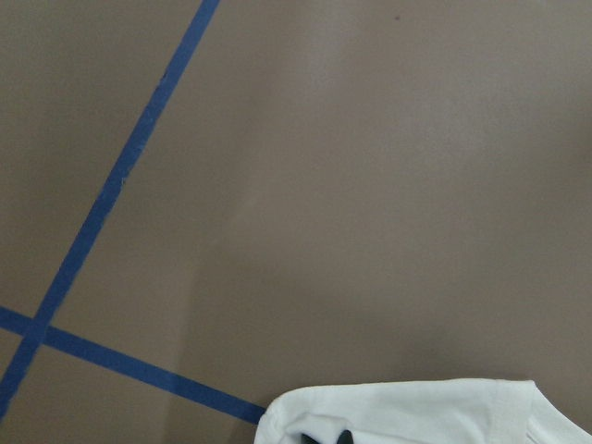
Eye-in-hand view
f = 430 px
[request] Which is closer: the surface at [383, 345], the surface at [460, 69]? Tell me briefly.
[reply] Should be the surface at [383, 345].
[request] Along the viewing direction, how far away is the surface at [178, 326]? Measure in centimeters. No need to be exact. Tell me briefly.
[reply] Looks like 24 centimeters.
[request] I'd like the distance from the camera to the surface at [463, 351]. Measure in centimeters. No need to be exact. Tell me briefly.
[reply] Maybe 28 centimeters.
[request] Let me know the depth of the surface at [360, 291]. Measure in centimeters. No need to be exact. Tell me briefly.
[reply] 27 centimeters.
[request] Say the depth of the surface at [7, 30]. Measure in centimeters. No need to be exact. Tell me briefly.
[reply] About 25 centimeters from the camera.
